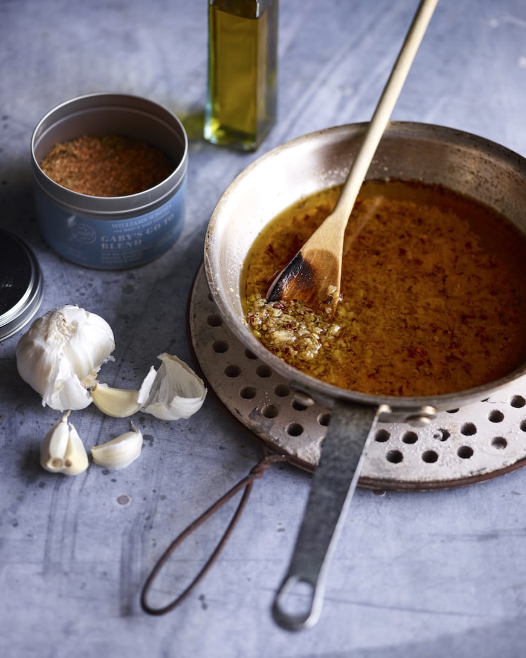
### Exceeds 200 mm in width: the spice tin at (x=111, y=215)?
no

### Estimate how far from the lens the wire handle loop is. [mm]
I'd estimate 565 mm.

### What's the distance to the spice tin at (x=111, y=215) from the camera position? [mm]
640 mm, roughly.

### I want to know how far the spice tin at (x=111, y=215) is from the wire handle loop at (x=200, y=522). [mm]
It's about 183 mm.

